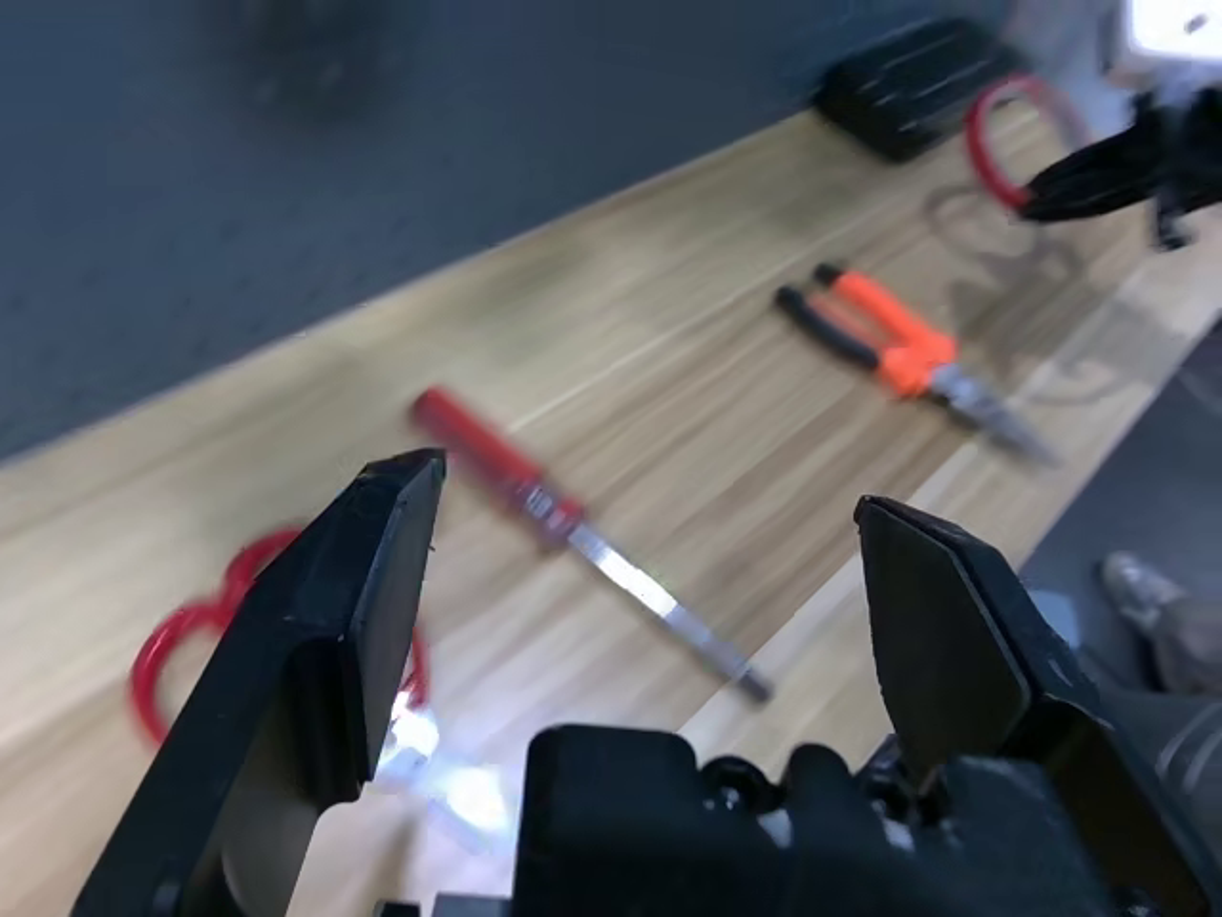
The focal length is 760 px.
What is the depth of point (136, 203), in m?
0.251
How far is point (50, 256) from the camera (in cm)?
24.1
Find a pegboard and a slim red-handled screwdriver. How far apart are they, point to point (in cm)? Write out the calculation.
Pegboard: at (193, 214), depth ≈ 26.8 cm
Slim red-handled screwdriver: at (503, 469), depth ≈ 29.0 cm
Gap in the image plane ≈ 14.1 cm
Depth gap = 29.0 - 26.8 = 2.2 cm
Distance = sqrt(gap in the image plane^2 + depth gap^2) = sqrt(14.1^2 + 2.2^2) = 14.3 cm
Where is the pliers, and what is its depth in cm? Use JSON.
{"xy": [913, 358], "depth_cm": 36.8}
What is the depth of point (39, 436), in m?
0.276
